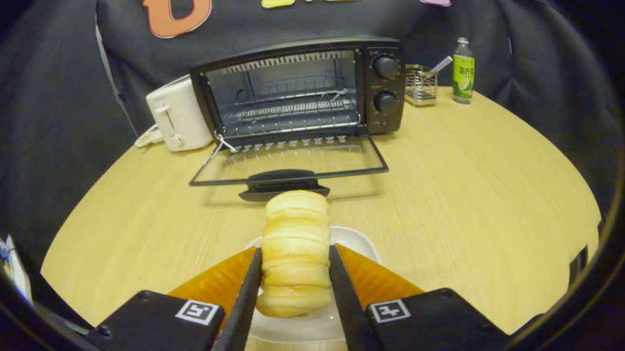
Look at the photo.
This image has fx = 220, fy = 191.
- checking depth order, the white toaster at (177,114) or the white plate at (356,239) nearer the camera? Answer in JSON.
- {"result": "white plate"}
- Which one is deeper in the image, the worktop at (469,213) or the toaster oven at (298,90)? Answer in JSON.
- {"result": "toaster oven"}
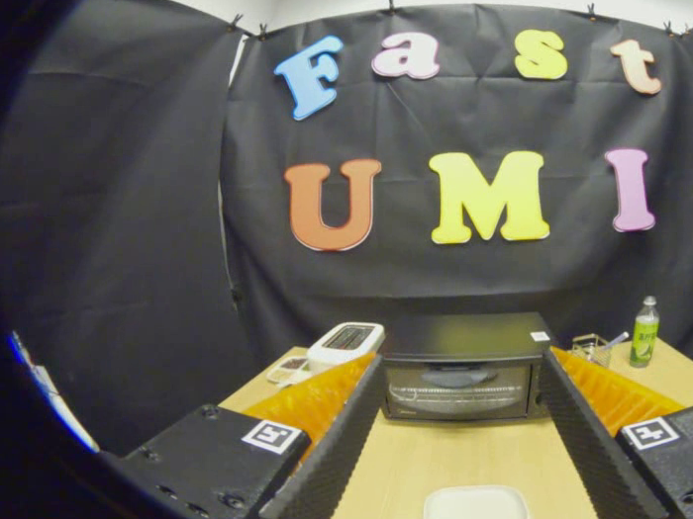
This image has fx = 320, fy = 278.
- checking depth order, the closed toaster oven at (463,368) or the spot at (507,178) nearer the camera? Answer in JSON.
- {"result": "closed toaster oven at (463,368)"}
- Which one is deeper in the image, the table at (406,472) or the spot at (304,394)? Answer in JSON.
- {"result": "table at (406,472)"}
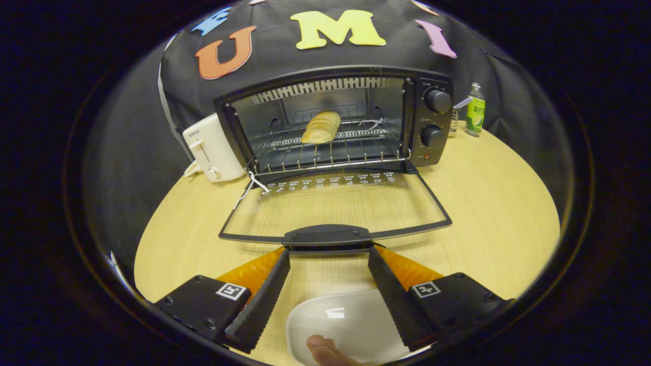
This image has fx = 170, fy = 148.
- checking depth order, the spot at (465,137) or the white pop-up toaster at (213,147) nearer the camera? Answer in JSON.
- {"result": "white pop-up toaster at (213,147)"}
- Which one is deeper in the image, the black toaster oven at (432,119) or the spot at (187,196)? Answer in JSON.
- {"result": "spot at (187,196)"}
